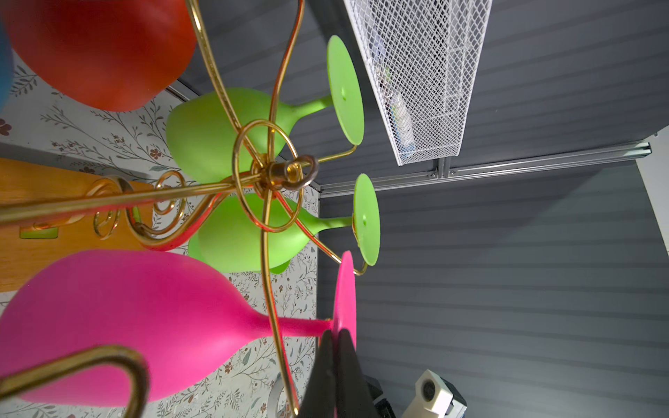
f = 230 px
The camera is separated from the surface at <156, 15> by 13.2cm.
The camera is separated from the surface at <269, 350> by 58.2cm.
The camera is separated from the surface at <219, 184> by 9.8cm.
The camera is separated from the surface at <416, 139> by 42.8cm.
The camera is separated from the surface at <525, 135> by 59.3cm.
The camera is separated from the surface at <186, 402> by 38.7cm.
